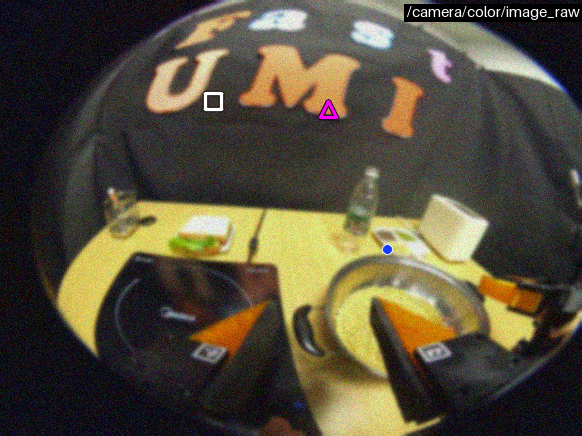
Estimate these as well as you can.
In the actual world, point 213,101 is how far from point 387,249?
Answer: 75.1 centimeters
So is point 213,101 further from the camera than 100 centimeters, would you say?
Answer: no
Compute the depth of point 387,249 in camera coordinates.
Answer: 45.1 centimeters
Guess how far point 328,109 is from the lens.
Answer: 51.7 centimeters
